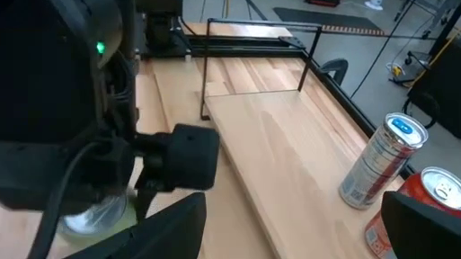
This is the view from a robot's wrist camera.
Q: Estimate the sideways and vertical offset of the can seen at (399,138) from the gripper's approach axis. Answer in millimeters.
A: Move 132 millimeters to the right and 42 millimeters down.
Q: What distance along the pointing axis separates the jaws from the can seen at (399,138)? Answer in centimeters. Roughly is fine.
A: Looks like 21 centimeters.
